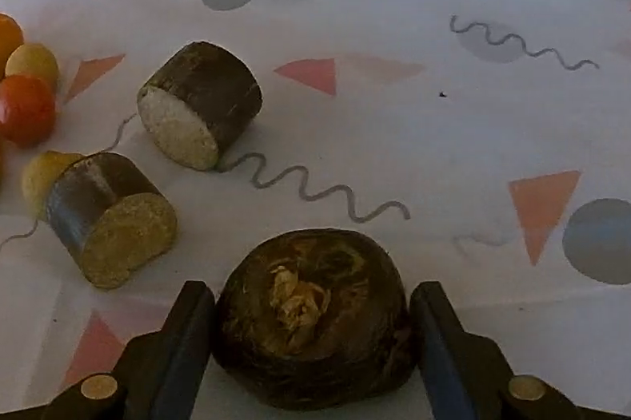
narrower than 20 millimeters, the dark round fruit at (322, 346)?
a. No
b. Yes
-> a. No
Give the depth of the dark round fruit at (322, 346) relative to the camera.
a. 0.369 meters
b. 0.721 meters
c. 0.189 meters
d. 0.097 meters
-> d. 0.097 meters
